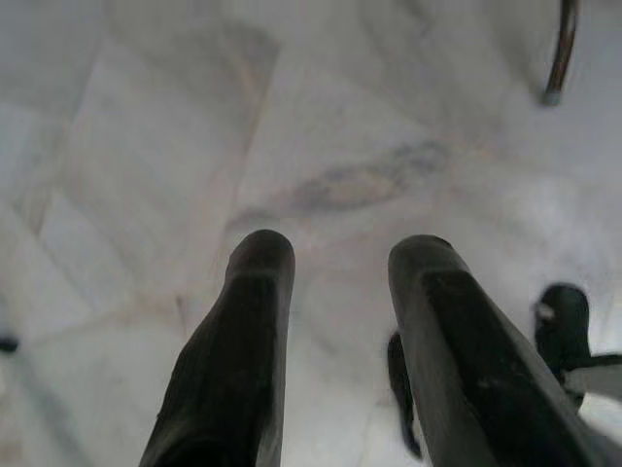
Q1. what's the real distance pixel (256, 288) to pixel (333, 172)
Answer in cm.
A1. about 58.3 cm

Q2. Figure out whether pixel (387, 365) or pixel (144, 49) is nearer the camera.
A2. pixel (387, 365)

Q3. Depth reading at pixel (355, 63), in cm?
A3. about 65.5 cm

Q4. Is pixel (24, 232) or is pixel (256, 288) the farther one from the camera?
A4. pixel (24, 232)

